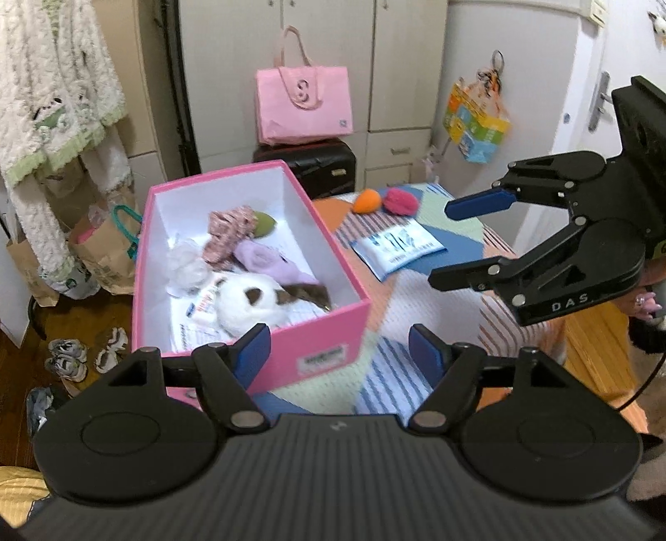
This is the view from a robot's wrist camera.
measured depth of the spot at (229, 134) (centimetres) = 102.8
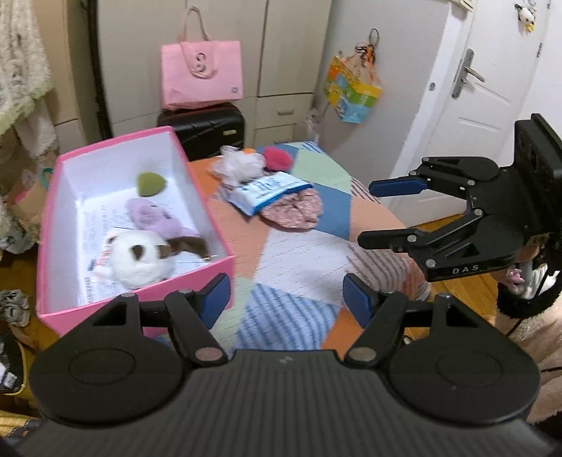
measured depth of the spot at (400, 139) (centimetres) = 91.0
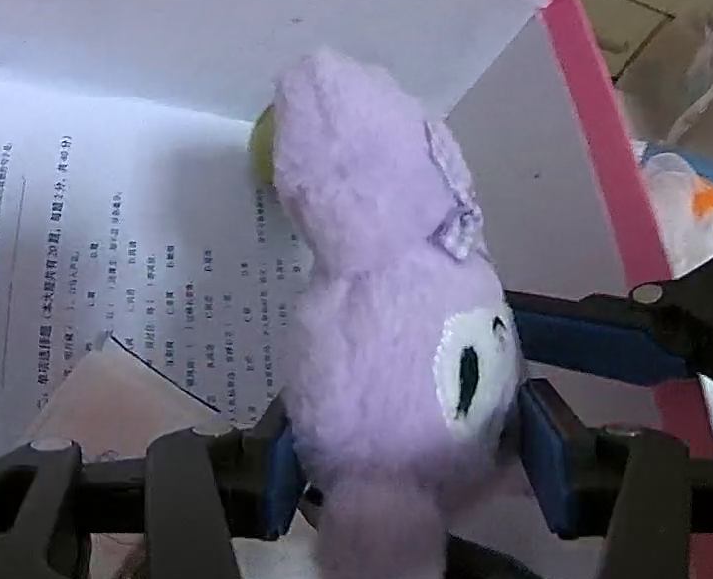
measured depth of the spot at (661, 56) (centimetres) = 120.3
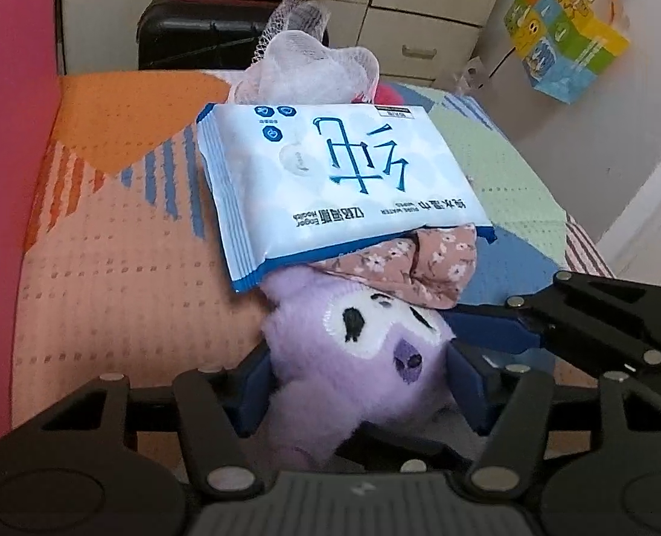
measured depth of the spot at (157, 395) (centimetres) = 9.1
